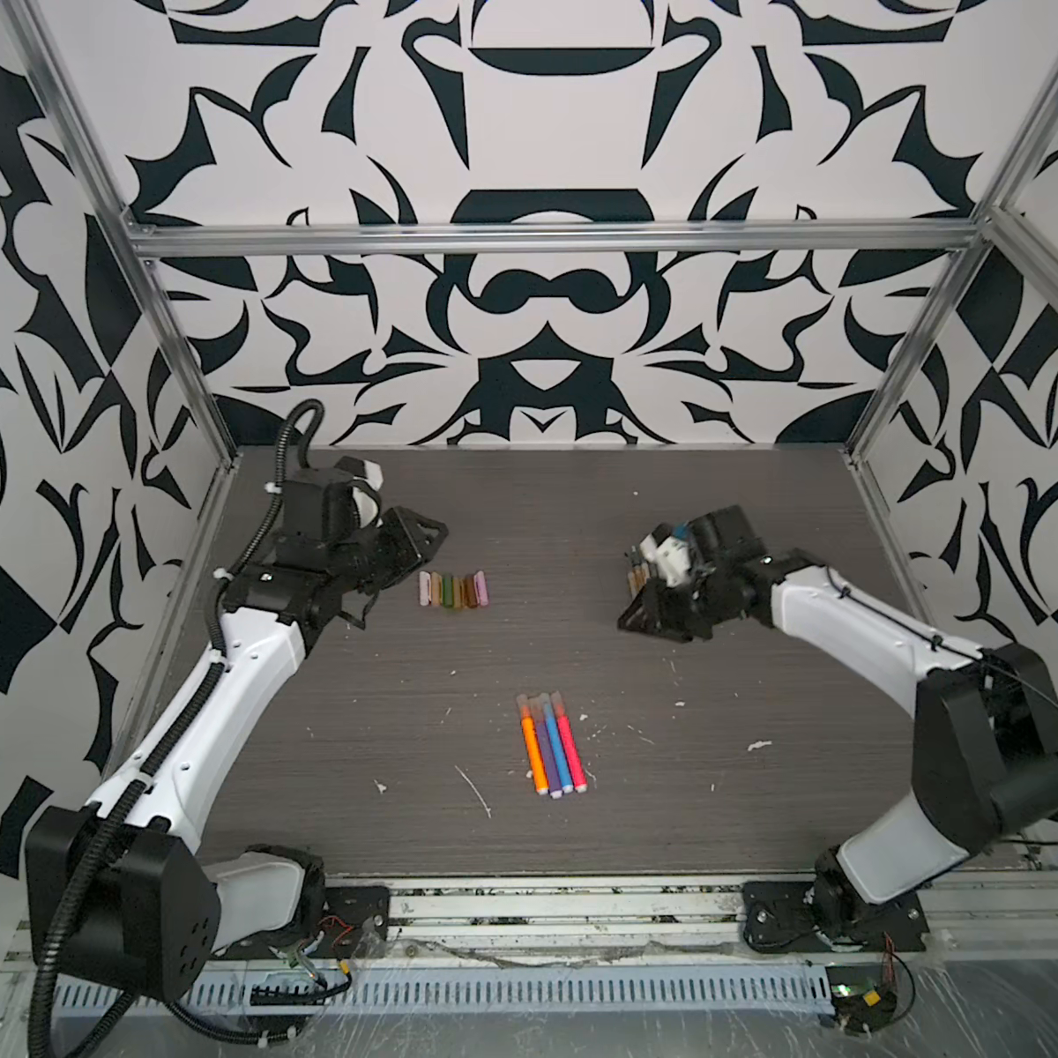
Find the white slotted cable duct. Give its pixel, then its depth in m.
(724, 986), 0.718 m
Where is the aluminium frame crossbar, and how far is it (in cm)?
(349, 236), 95.8 cm
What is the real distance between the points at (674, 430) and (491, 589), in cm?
48.3
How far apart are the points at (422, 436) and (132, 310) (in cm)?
50.1
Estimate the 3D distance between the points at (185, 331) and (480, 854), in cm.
90.9
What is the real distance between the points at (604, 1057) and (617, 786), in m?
0.272
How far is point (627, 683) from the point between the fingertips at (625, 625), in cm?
10.6
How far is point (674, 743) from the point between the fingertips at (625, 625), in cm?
17.1
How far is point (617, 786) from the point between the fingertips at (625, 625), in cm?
20.3
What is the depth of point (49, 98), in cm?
80.1
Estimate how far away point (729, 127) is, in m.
0.858
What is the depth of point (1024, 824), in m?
0.459
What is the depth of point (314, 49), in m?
0.788
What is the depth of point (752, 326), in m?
1.096
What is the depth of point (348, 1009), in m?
0.701
